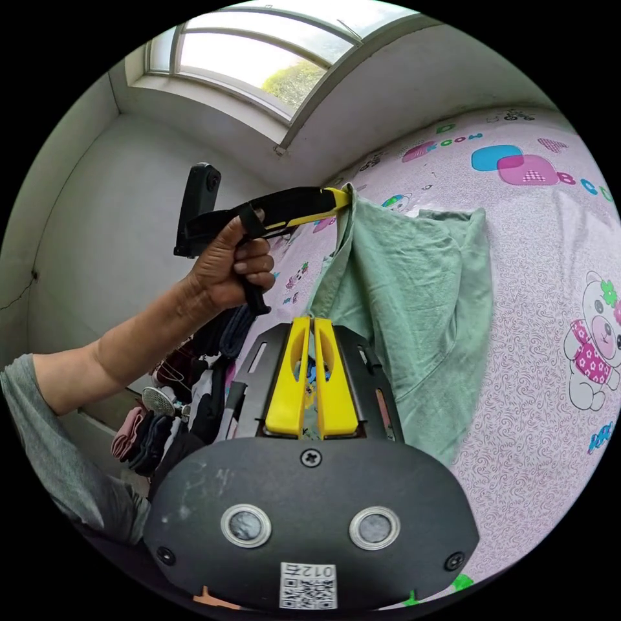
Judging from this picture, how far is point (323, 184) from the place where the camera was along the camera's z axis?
1822 millimetres
